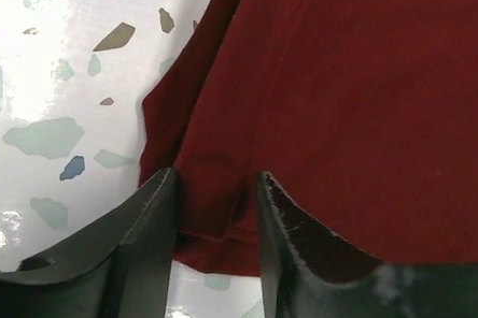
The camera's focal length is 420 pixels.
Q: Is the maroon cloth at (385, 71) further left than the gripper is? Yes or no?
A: No.
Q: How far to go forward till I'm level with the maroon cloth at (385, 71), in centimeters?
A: 5.9 centimeters ahead.
